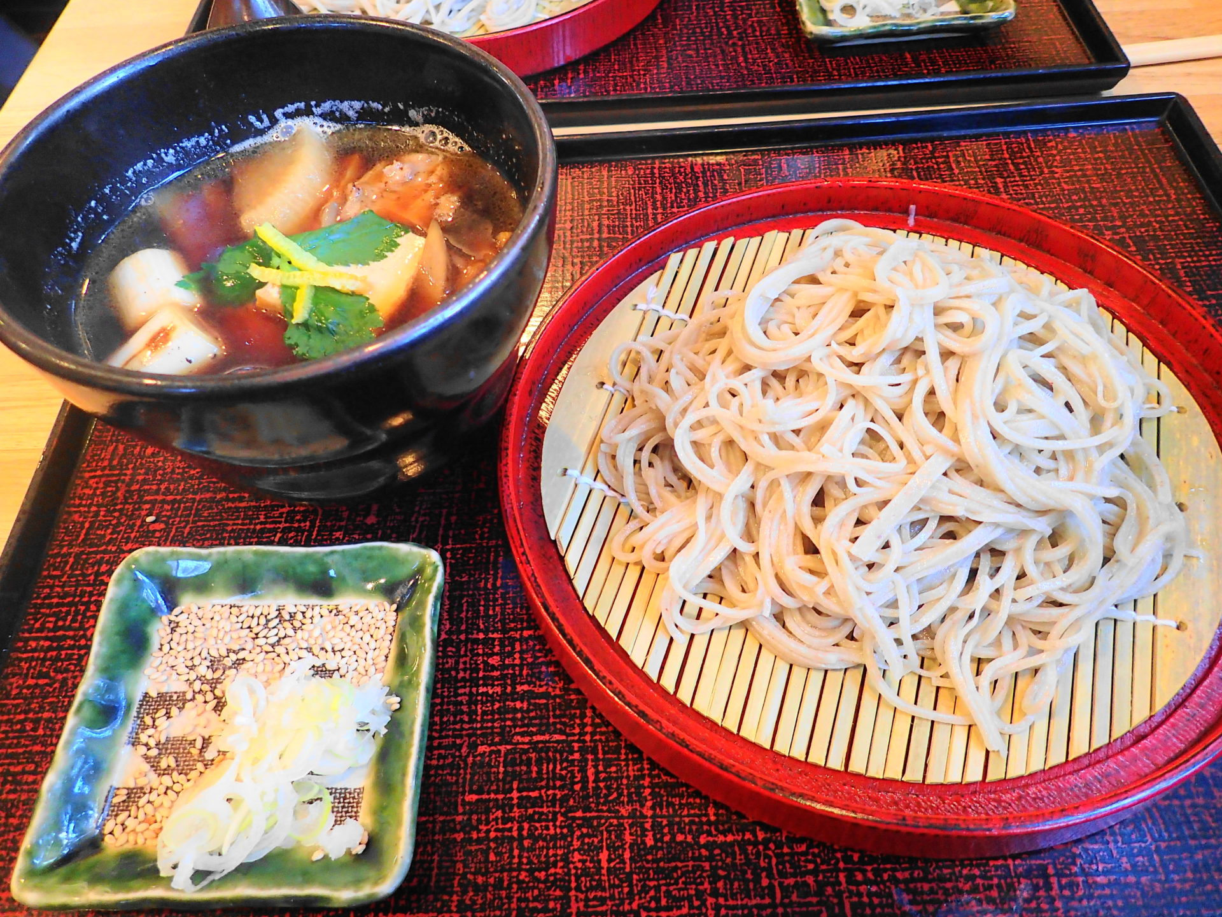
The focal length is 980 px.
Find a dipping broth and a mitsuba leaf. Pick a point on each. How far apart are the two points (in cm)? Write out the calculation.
Dipping broth: at (292, 251), depth ≈ 26.6 cm
Mitsuba leaf: at (317, 242), depth ≈ 27.3 cm
Difference across the image ≈ 0.6 cm
Depth difference = 27.3 - 26.6 = 0.7 cm
Total distance = √(difference across the image² + depth difference²) = √(0.6² + 0.7²) = 0.9 cm
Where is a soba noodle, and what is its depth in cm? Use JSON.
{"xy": [897, 470], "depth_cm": 27.9}
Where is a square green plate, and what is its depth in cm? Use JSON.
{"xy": [119, 689], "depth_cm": 25.7}
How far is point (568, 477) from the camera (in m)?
0.296
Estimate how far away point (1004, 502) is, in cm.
27.7
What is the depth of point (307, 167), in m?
0.297
